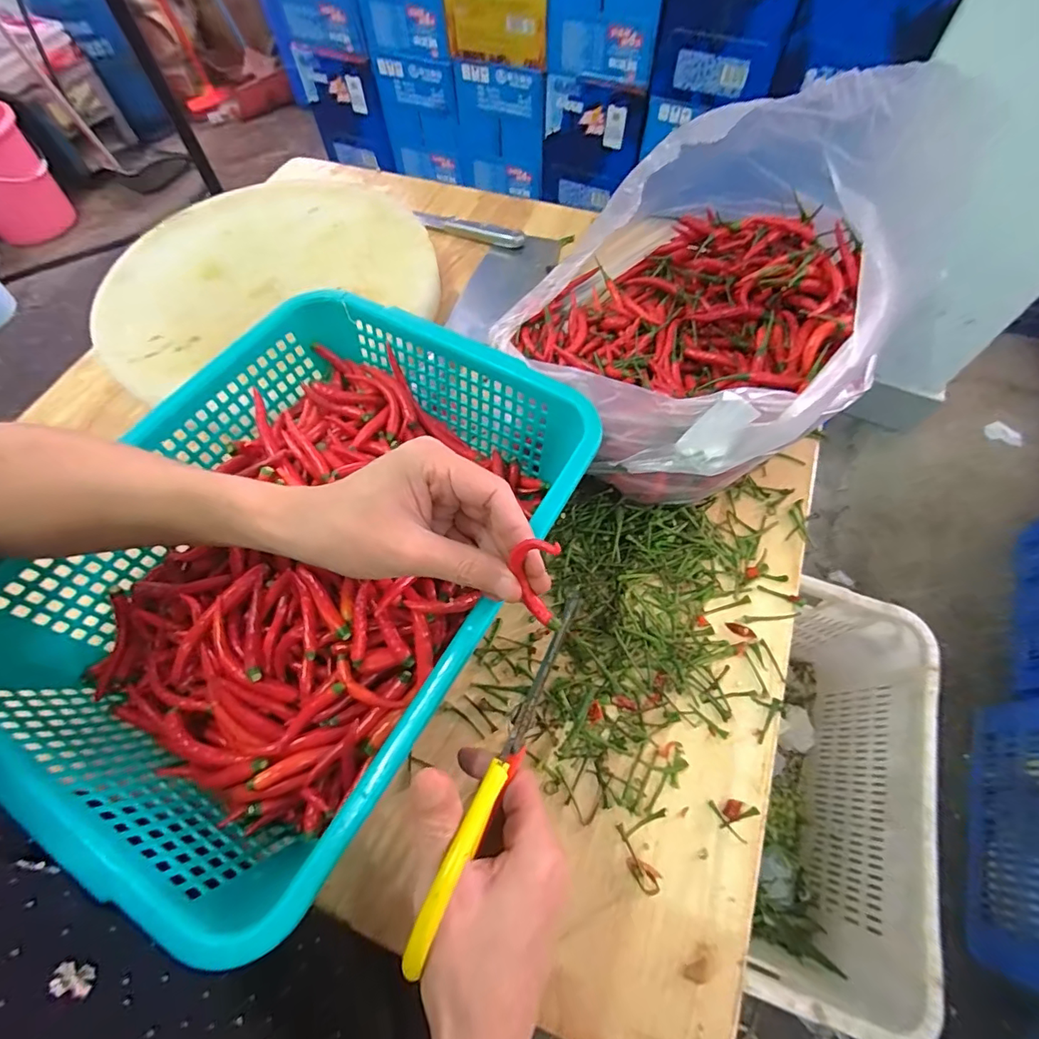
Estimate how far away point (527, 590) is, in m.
0.246
